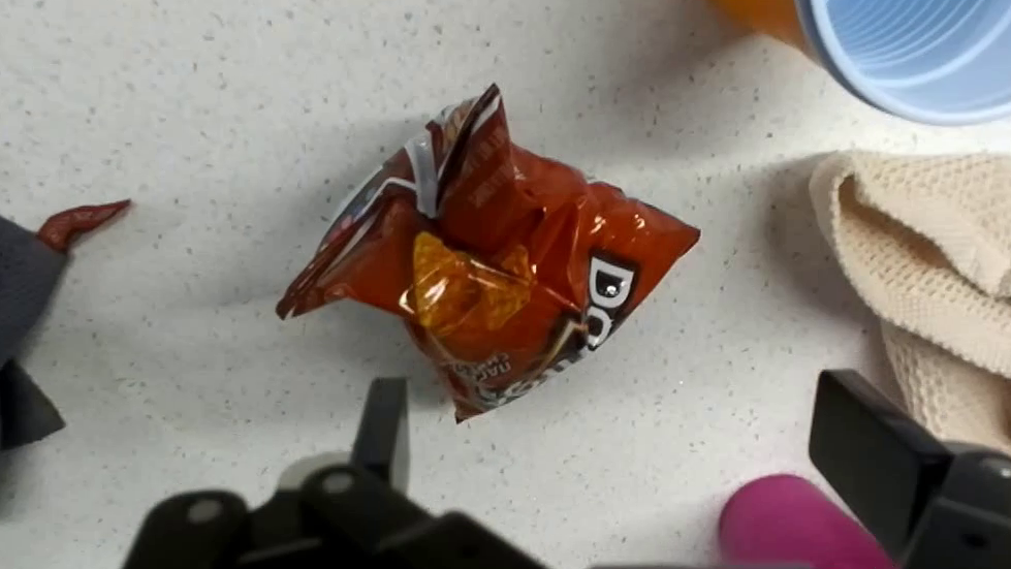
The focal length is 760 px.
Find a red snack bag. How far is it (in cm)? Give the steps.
Pixel: (525, 255)
Edge pixels: (363, 184), (596, 349)
Span in pixels = √((596 - 363)² + (349 - 184)²) = 286 px
True span ≈ 10.2 cm
Distance from the camera = focal length × true span / span in pixels = 760 × 10.2 / 286 = 27.1 cm
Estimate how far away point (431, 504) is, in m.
0.385
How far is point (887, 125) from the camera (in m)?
0.320
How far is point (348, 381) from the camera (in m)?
0.351
